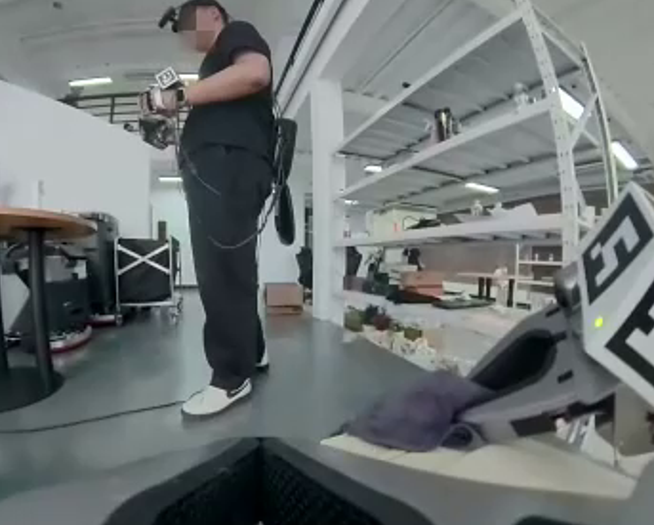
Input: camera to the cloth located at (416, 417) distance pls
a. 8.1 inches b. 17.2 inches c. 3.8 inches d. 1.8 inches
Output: a.
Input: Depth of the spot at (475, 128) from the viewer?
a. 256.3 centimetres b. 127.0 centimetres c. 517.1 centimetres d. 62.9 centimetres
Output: b.
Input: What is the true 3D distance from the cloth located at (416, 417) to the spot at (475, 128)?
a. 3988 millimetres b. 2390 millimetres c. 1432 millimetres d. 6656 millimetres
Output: c.
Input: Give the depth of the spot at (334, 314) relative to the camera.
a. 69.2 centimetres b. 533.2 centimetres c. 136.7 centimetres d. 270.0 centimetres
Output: d.
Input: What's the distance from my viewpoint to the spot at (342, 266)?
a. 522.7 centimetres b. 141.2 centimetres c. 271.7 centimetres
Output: c.
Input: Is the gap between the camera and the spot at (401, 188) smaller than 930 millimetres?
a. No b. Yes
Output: a.
